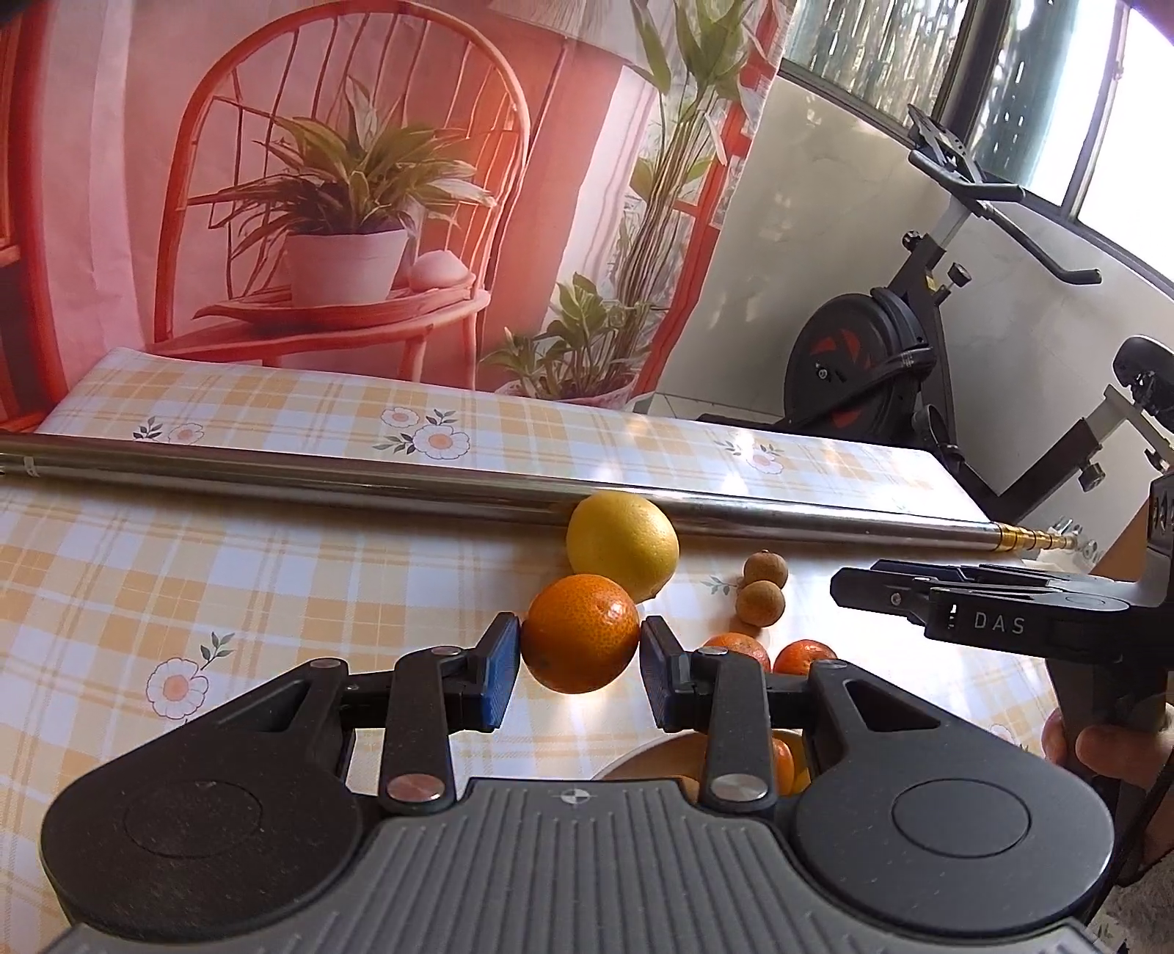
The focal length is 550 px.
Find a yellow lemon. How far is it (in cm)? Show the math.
Position in the image: (621, 538)
Opposite edges: (571, 517), (676, 567)
Apparent size = √((676 - 571)² + (567 - 517)²) = 116 px
True size ≈ 5.8 cm
Depth = focal length × true size / apparent size = 550 × 5.8 / 116 = 27.5 cm
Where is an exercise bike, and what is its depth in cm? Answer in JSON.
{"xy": [866, 369], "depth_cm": 114.6}
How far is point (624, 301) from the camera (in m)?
0.877
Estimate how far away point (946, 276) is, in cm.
96.7
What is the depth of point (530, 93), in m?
0.502
